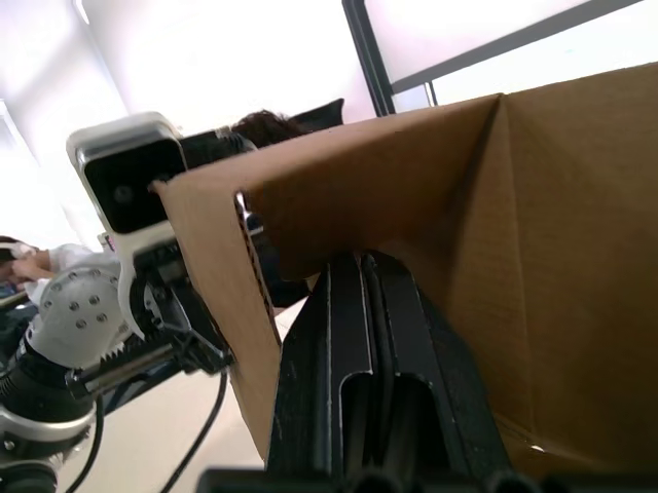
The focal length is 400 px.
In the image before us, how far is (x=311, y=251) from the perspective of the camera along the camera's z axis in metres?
0.088

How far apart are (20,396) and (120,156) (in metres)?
0.204

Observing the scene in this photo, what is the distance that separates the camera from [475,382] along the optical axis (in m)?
0.061

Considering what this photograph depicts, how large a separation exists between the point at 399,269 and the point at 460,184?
0.136 ft

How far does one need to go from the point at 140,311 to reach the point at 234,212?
14.0 cm

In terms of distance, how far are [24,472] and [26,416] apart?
0.044m

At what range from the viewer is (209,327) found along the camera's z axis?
153 mm

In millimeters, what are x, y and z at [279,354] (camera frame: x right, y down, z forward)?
(-10, 22, 82)

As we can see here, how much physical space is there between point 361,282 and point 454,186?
46 millimetres

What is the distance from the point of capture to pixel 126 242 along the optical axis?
0.575 feet

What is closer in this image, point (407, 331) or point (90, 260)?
point (407, 331)

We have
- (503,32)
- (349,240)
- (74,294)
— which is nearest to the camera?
(349,240)

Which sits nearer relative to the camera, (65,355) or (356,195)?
(356,195)

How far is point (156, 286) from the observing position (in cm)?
17.6

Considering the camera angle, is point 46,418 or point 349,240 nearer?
point 349,240

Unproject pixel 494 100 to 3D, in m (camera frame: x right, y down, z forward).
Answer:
(0.040, -0.035, 0.097)

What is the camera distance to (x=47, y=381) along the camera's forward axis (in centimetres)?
26.5

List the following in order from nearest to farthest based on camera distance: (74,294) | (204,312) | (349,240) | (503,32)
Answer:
(349,240), (204,312), (74,294), (503,32)

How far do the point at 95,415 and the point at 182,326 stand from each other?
9.31 inches

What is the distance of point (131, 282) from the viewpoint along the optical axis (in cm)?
18.0

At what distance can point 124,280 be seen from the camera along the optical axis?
181 mm

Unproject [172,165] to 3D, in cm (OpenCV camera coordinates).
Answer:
(-7.1, -3.6, 18.2)

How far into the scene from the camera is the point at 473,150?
100 mm
